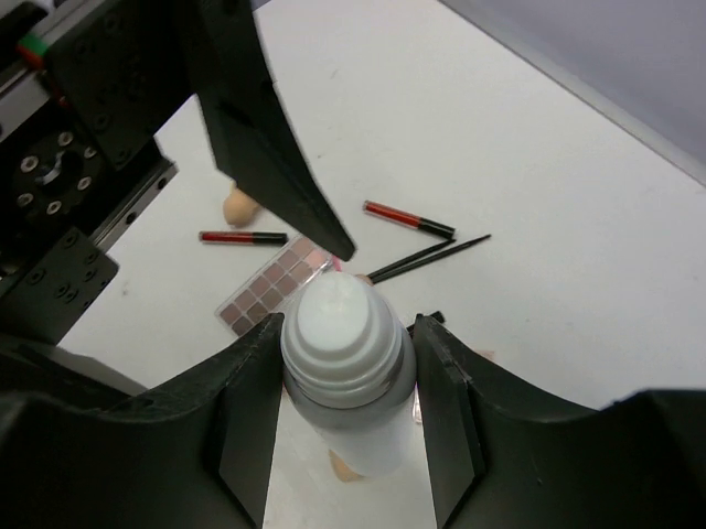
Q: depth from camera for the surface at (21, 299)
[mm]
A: about 135 millimeters
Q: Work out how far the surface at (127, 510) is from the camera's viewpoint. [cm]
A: about 5.2 centimeters
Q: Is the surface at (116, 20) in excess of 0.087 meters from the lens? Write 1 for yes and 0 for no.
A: 1
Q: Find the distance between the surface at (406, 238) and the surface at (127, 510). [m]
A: about 0.434 meters
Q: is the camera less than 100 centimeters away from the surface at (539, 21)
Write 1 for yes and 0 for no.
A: 1
